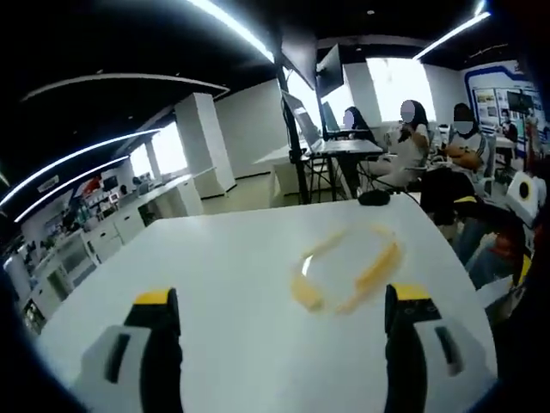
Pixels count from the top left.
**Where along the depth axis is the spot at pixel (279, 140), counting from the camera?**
471.0 cm.

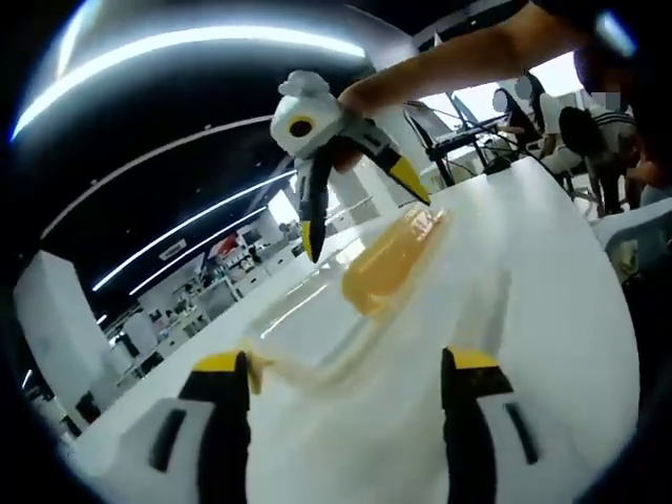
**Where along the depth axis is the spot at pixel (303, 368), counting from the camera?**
21.4 cm.

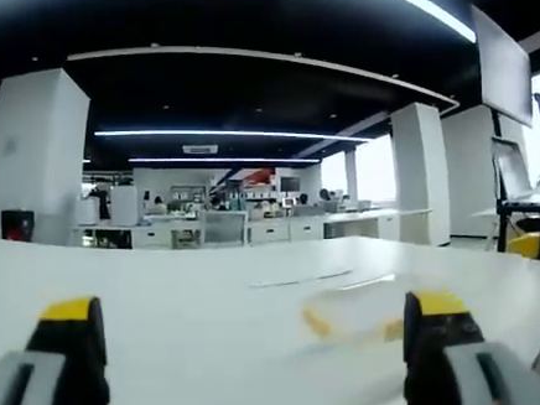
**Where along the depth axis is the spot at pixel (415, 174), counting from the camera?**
414.2 cm.

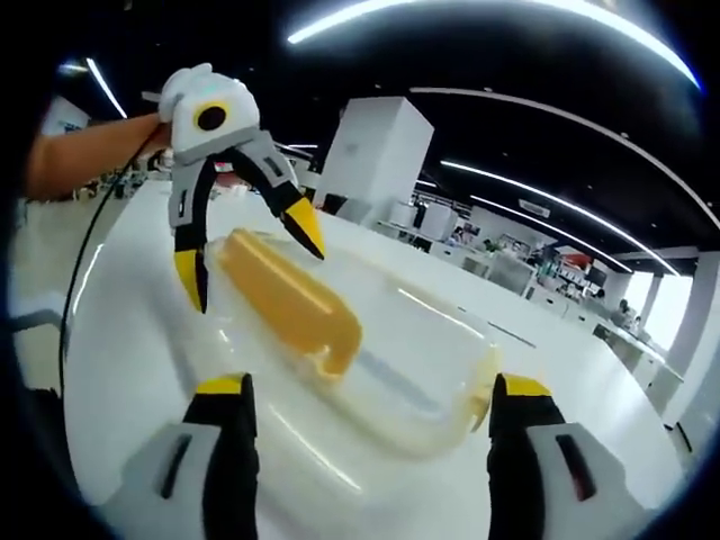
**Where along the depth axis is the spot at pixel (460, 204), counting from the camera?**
551.7 cm.

